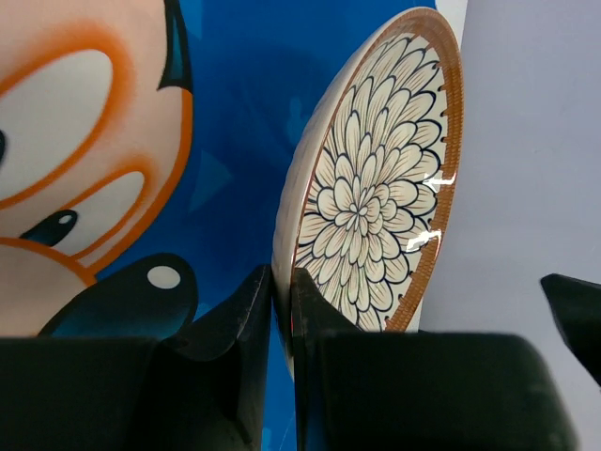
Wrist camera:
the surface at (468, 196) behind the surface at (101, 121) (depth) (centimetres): 47.6
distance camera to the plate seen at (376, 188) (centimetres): 23.0
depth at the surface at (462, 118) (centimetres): 24.2
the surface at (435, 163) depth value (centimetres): 26.1
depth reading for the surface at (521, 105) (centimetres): 56.0
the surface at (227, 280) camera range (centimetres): 24.0
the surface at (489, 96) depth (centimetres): 58.3
